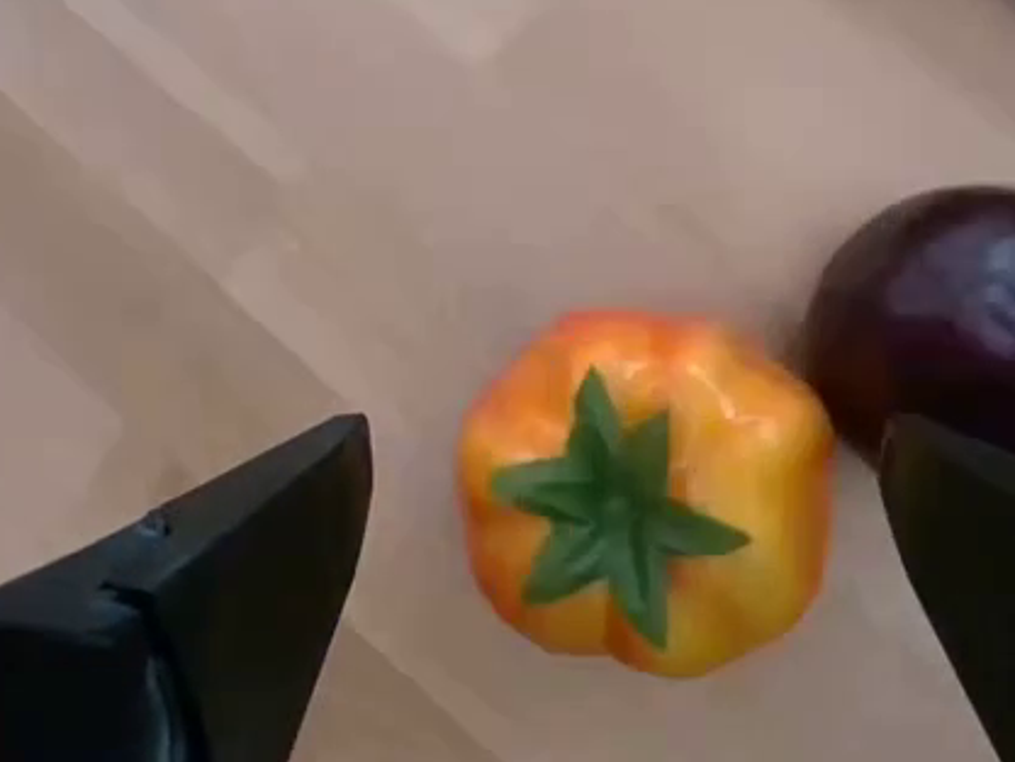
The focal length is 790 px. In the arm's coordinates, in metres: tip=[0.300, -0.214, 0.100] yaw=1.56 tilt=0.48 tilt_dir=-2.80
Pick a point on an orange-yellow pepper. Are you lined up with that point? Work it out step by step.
Orange-yellow pepper: pixel (643, 490)
Where the gripper would land: (639, 451)
Offset right in the picture ≈ 0.000 m
Offset up in the picture ≈ -0.007 m
Picture right, in the arm's axes = (cos(yaw), sin(yaw)) = (cos(1.56), sin(1.56)) = (0.011, 1.000)
Picture up, in the arm's axes = (-sin(yaw), cos(yaw)) = (-1.000, 0.011)
Move = offset right × picture right + offset up × picture up = 0.000 × (0.011, 1.000) + (-0.007) × (-1.000, 0.011) = (0.007, 0.000) m
Goal = tip + move = (0.300, -0.214) + (0.007, 0.000) = (0.307, -0.214) m
Length of the move = √(0.007² + 0.000²) = 0.007 m
Lined up (within 0.02 m)? 0.007 < 0.02, so yes
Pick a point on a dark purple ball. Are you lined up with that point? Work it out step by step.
Dark purple ball: pixel (989, 325)
Where the gripper would land: (639, 451)
Offset right in the picture ≈ 0.064 m
Offset up in the picture ≈ 0.024 m
Picture right, in the arm's axes = (cos(yaw), sin(yaw)) = (cos(1.56), sin(1.56)) = (0.011, 1.000)
Picture up, in the arm's axes = (-sin(yaw), cos(yaw)) = (-1.000, 0.011)
Move = offset right × picture right + offset up × picture up = 0.064 × (0.011, 1.000) + 0.024 × (-1.000, 0.011) = (-0.023, 0.064) m
Goal = tip + move = (0.300, -0.214) + (-0.023, 0.064) = (0.277, -0.150) m
Length of the move = √((-0.023)² + 0.064²) = 0.068 m
Lined up (within 0.02 m)? 0.068 ≥ 0.02, so no
